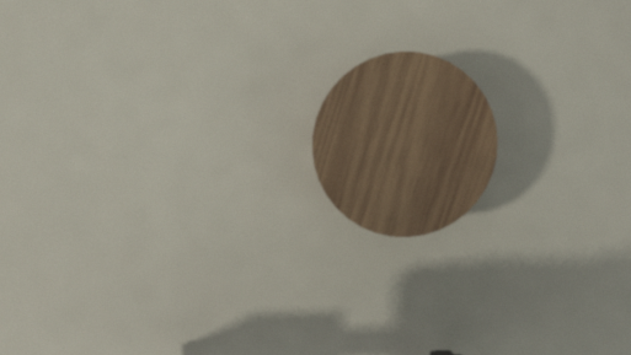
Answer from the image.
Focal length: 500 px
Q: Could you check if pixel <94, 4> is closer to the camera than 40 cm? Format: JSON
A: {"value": true}
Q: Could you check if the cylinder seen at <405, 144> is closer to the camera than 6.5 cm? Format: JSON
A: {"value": false}
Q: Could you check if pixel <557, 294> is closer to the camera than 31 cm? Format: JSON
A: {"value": true}
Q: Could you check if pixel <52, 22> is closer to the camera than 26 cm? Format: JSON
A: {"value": true}
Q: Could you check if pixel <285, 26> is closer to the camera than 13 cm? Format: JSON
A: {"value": false}
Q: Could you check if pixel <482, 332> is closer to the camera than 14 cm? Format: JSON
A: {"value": false}
